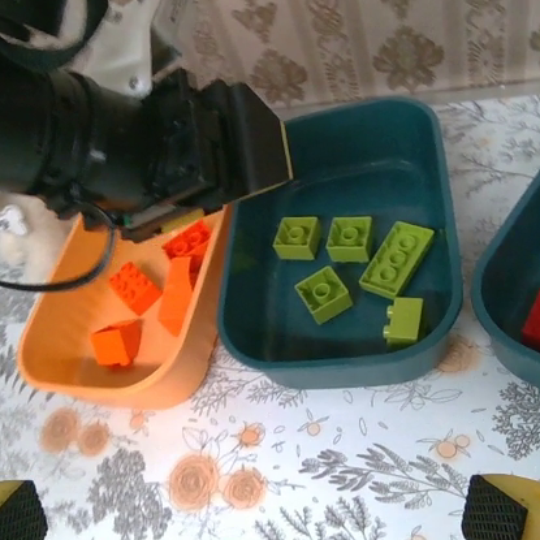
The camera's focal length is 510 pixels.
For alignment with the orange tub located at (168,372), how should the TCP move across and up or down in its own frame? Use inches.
2.2 inches left, 4.8 inches down
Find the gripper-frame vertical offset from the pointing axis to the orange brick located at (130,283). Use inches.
4.3 inches down
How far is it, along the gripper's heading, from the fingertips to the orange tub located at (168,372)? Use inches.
Roughly 9.4 inches
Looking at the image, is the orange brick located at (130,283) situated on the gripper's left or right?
Left
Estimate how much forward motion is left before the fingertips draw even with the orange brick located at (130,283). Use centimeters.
Roughly 37.5 centimeters
